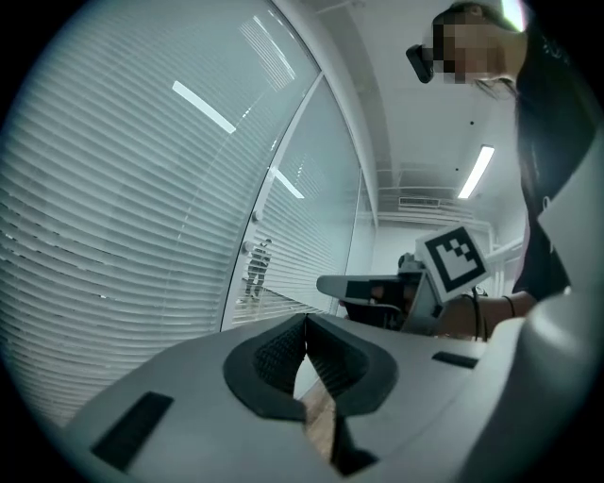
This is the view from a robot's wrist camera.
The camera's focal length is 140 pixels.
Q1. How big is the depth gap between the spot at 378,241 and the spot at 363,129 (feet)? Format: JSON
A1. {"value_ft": 5.7}

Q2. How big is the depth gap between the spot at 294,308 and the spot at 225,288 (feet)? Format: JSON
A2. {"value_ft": 1.0}

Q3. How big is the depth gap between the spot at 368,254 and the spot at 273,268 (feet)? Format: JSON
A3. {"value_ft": 7.6}

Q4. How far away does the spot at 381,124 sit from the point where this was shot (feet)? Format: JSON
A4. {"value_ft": 7.0}

